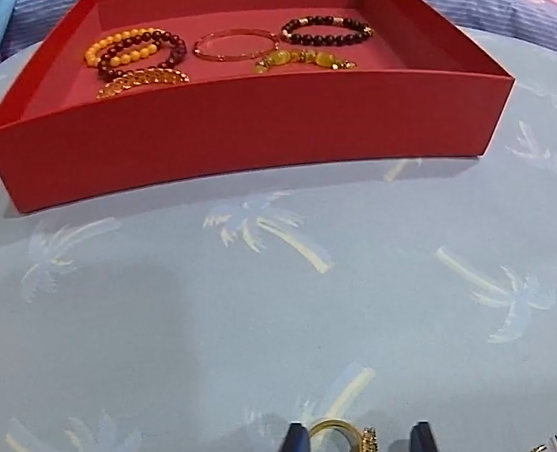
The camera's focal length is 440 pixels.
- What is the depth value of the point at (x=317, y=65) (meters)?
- 0.283 m
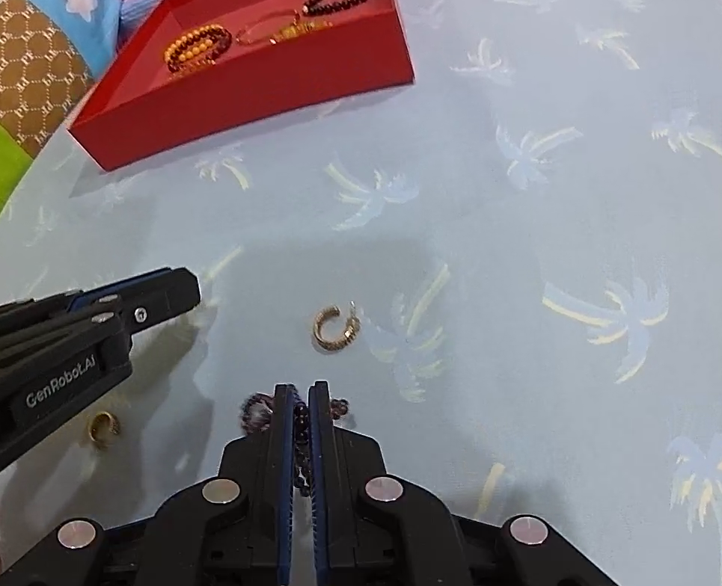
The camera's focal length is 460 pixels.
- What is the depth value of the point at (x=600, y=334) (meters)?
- 0.155 m
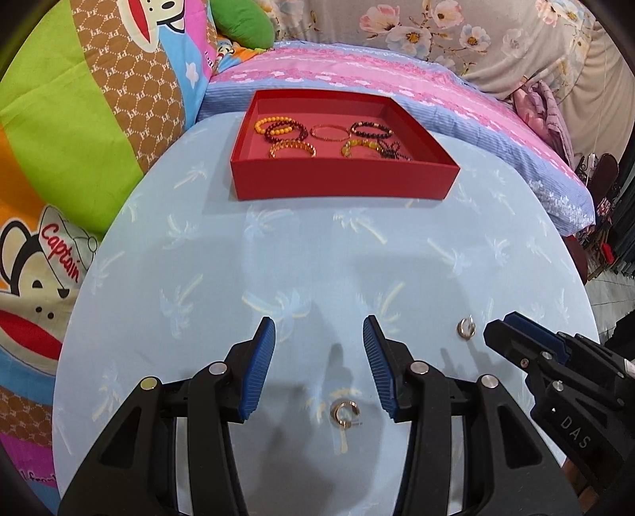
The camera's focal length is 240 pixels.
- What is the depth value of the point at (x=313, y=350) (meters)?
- 0.160 m
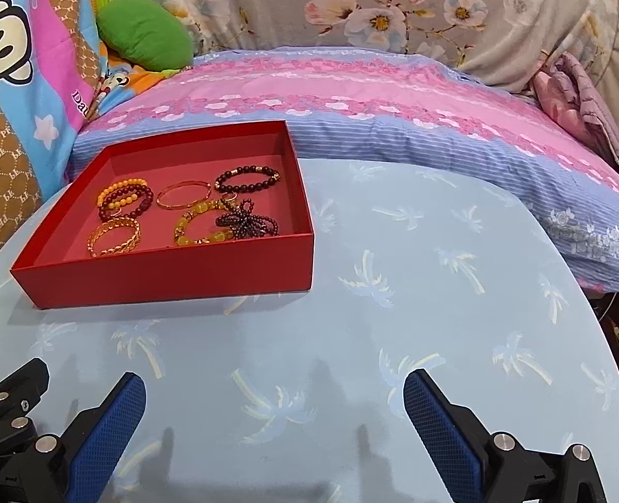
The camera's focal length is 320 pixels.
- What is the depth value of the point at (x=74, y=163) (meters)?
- 0.432 m
